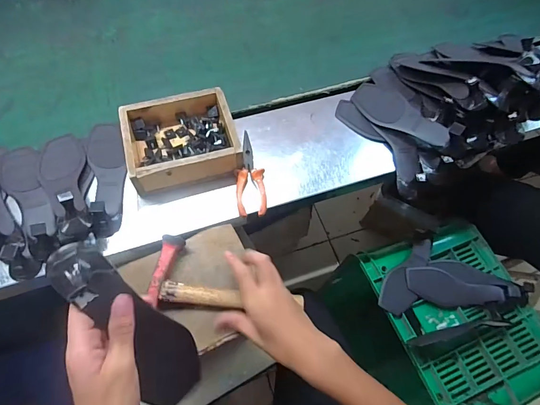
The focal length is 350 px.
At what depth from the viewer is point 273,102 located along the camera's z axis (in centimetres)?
70.2

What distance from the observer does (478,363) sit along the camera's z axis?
709 mm

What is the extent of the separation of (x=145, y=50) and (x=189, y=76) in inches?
4.53

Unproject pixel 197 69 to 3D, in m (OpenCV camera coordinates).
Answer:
(-0.153, -0.278, 0.726)

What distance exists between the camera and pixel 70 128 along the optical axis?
632 mm

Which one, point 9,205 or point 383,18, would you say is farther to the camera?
point 383,18

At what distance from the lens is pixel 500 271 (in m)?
0.80

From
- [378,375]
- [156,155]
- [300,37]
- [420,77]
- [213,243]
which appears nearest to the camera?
[213,243]

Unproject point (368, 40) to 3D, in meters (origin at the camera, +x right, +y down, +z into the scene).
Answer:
(0.217, -0.359, 0.774)

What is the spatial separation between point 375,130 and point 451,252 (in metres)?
0.36

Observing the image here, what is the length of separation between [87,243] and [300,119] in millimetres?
427

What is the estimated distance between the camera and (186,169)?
563 millimetres

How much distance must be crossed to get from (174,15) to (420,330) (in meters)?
0.87

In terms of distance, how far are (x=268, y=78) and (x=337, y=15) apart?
0.836ft

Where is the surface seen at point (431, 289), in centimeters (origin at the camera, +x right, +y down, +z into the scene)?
(35.1, 19.0, 76.4)

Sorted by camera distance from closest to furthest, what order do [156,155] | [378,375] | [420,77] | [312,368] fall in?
[312,368], [156,155], [420,77], [378,375]

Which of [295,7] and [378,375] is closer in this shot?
[295,7]

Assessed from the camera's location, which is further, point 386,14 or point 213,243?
point 386,14

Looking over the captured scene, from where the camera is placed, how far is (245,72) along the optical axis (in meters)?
0.73

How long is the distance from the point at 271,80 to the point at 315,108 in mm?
120

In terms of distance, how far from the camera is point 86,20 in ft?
2.55

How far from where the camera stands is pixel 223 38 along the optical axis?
2.506 ft

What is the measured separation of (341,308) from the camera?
45.88 inches
